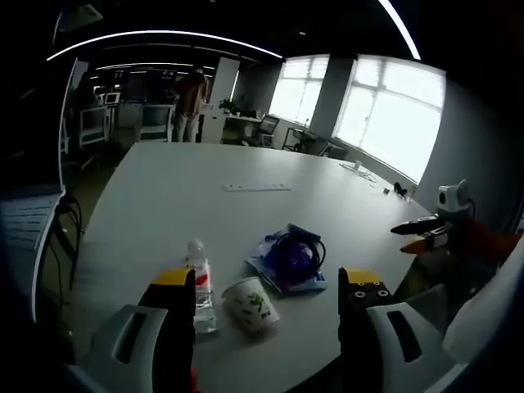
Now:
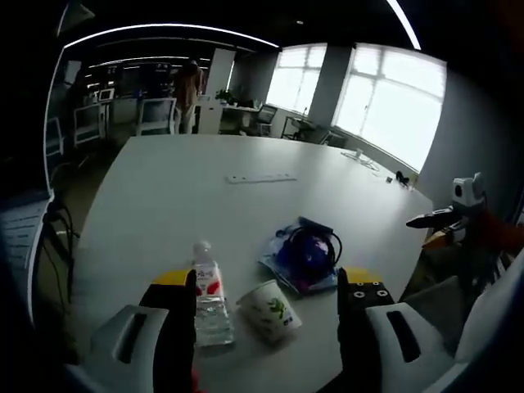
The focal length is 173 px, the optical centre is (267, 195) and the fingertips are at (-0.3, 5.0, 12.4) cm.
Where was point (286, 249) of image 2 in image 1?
[273, 252]
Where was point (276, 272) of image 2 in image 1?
[261, 272]
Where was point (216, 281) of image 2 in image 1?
[205, 274]
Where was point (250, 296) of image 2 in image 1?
[233, 290]
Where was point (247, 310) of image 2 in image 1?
[230, 303]
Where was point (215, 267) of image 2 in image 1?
[205, 263]
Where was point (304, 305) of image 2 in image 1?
[286, 304]
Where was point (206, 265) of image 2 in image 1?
[198, 261]
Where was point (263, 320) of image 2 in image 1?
[243, 311]
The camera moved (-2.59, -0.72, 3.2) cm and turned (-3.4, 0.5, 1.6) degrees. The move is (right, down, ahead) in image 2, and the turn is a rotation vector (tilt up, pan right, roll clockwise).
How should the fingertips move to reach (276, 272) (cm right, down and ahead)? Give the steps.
Same point in image 1: (261, 272)
Lens distortion: too large to triangulate
Depth by eye ≈ 27.8 cm
Right of the camera ≈ 1.6 cm
Down from the camera ≈ 13.3 cm
Offset = (right, down, depth) - fingertips = (1.6, 13.3, 27.8) - (-0.3, 5.0, 12.4) = (1.9, 8.3, 15.4) cm
Between the fingers? no
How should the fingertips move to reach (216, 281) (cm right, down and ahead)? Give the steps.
Same point in image 1: (205, 274)
Lens distortion: noticeable, but triangulation still works here
Without the rotation = (205, 274) rotated by (3.4, -0.5, -1.6) degrees = (207, 264)
Parallax in y = 264 - 281 = -17 px
Pixels from centre = 264 - 195 = 69 px
Depth = (focal length × move down - pixels from centre × move ahead) / parallax = (173 × (-0.72) - 69 × 3.2) / (-17) = (-124.56 - 220.8) / (-17) = -345.36 / (-17) = 20.3 cm
Right of the camera ≈ -6.7 cm
Down from the camera ≈ 11.4 cm
Offset = (right, down, depth) - fingertips = (-6.7, 11.4, 20.3) - (-0.3, 5.0, 12.4) = (-6.4, 6.4, 7.9) cm
Between the fingers? no
